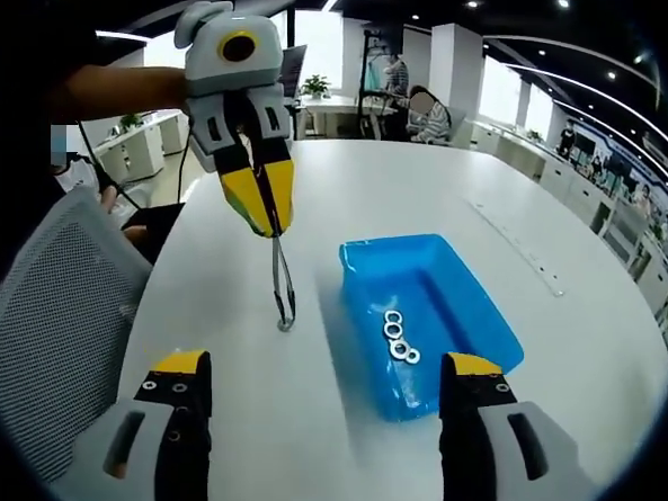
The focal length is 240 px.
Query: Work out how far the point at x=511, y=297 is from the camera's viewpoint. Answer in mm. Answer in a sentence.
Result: Along the camera's viewing axis, the point at x=511, y=297 is 251 millimeters out.
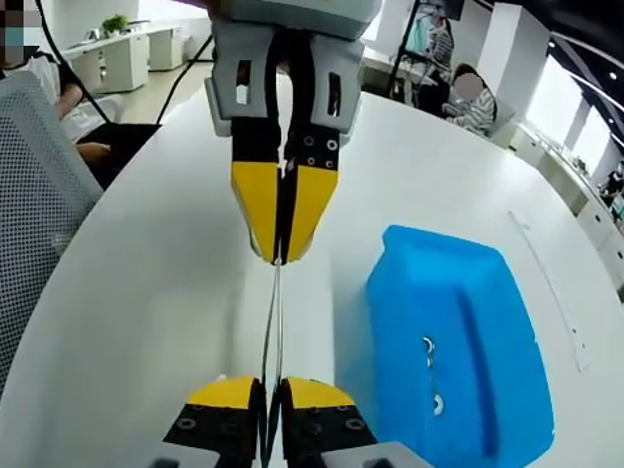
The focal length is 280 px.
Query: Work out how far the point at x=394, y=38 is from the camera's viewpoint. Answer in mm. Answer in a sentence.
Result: Along the camera's viewing axis, the point at x=394, y=38 is 3156 millimeters out.
